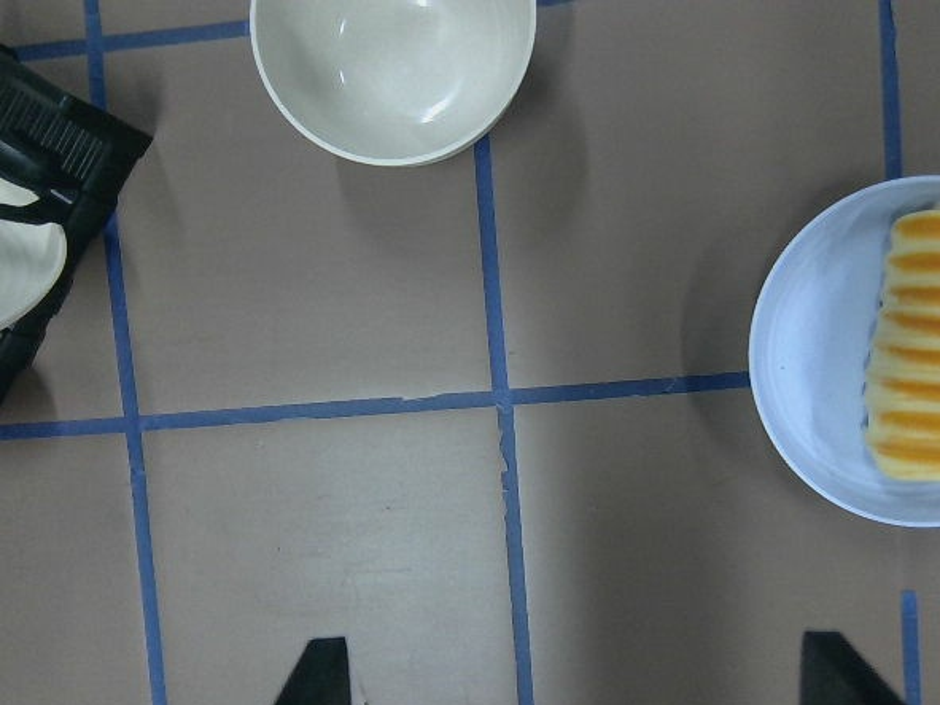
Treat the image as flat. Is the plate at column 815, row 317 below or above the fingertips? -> In the image, the plate at column 815, row 317 is above the fingertips.
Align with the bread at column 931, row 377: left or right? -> Right!
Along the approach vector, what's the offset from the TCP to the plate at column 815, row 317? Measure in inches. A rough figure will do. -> 12in from the fingertips.
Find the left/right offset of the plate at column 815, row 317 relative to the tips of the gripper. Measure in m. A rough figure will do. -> 0.17m right or so.
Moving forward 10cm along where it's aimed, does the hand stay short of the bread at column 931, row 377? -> Yep.
